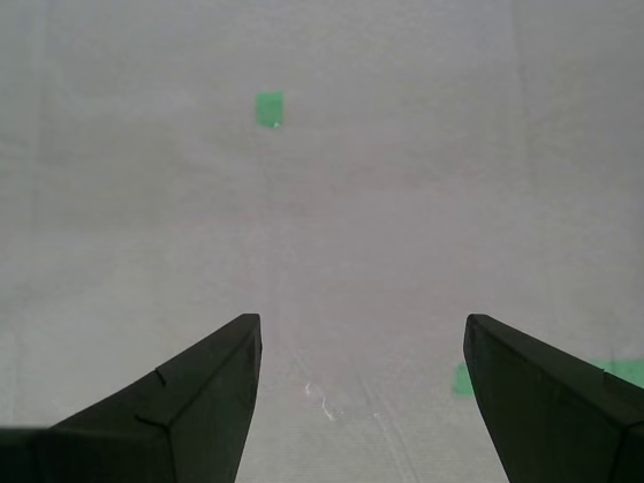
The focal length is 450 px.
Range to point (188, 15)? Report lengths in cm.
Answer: The camera is 33.8 centimetres from point (188, 15).
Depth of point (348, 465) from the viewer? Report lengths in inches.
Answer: The camera is 10.4 inches from point (348, 465).
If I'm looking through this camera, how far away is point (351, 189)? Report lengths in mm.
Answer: Depth: 301 millimetres.
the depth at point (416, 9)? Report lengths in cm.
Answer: Close to 32.7 centimetres.
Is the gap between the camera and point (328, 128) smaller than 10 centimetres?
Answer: no
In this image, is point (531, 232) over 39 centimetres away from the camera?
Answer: no
